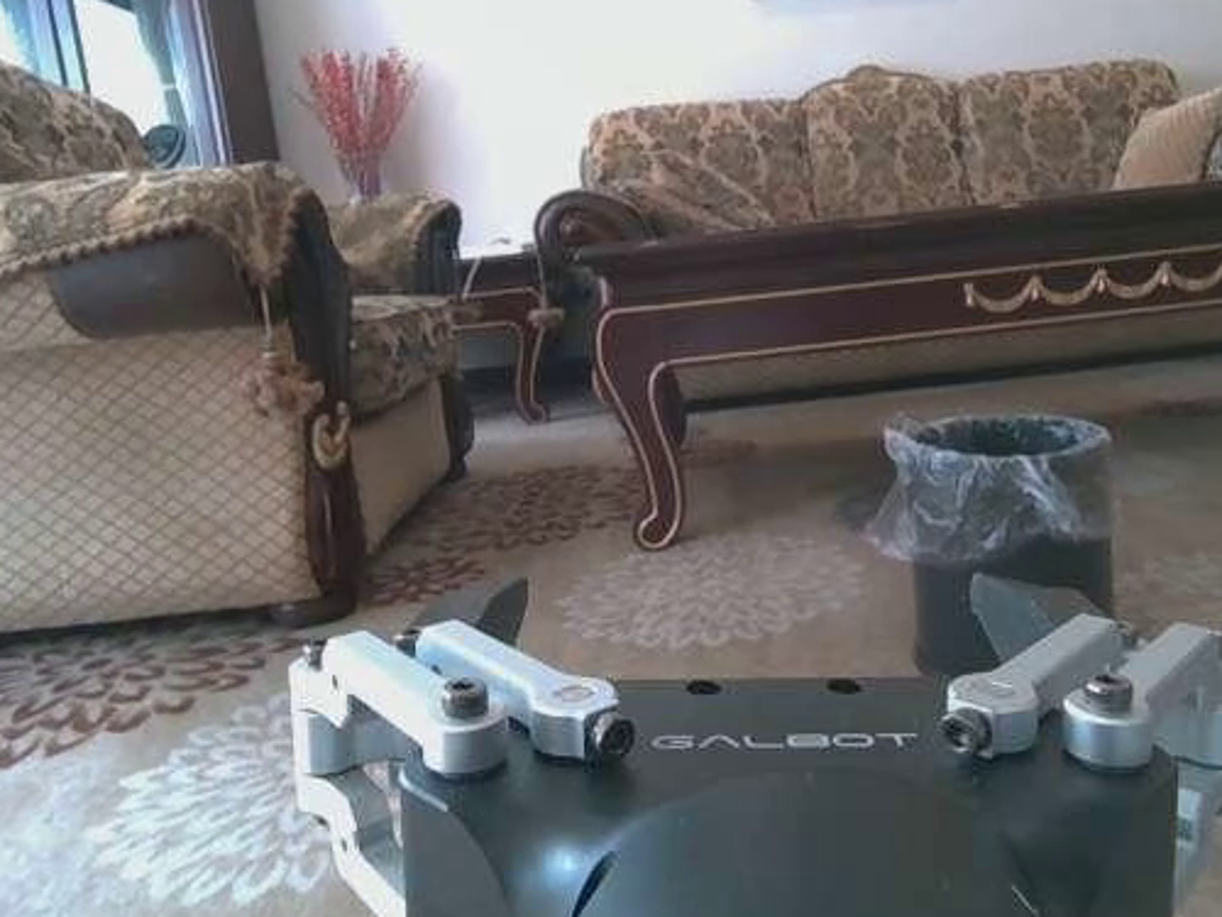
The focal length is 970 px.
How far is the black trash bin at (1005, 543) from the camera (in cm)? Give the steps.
True size ~ 24.2 cm
Edges: (878, 546), (1110, 541)
Size in pixels = sqrt((1110 - 878)**2 + (546 - 541)**2) = 232 px
Distance = focal length * true size / size in pixels = 970 * 24.2 / 232 = 101.2 cm
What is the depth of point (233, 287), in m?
1.22
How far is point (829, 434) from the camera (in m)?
2.34
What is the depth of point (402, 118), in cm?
350.1
